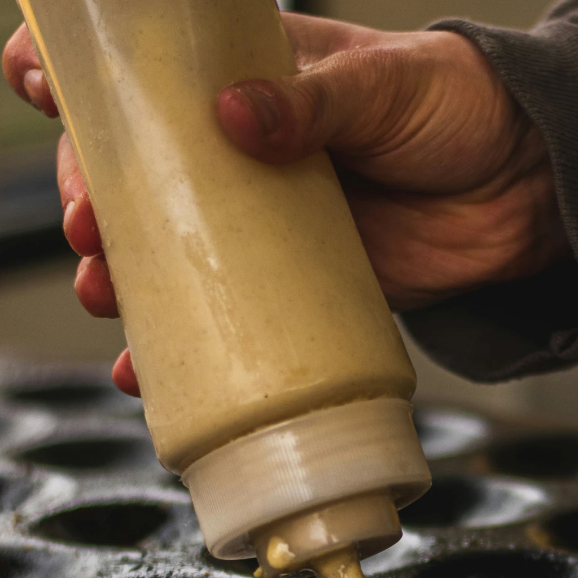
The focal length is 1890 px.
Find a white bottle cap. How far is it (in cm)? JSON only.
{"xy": [312, 482], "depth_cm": 40.8}
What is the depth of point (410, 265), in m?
0.571
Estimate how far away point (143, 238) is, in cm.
42.0
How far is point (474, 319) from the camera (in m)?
0.581
